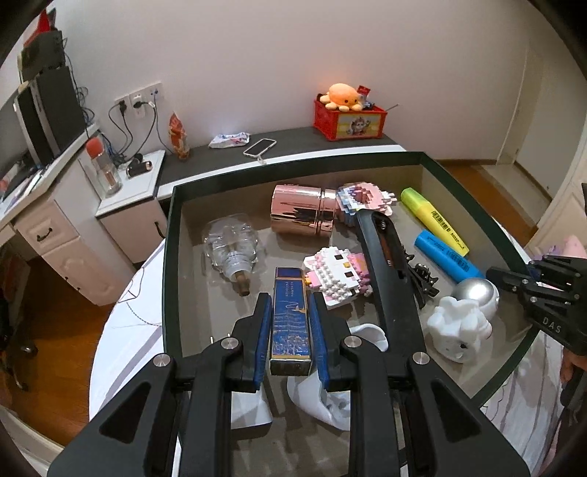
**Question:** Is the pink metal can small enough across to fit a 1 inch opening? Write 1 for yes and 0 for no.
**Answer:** 0

